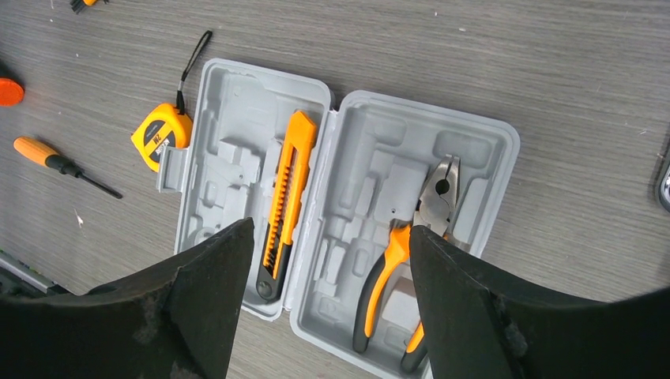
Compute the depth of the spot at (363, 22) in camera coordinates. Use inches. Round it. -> The camera is 10 in from the spot at (363, 22).
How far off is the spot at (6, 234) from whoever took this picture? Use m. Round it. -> The camera is 0.47 m from the spot at (6, 234).
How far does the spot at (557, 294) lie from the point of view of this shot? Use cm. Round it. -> 7 cm.
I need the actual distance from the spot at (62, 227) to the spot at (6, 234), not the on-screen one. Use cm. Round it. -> Estimated: 12 cm.
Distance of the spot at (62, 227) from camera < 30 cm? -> no
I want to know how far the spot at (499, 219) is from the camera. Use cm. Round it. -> It's about 24 cm away.
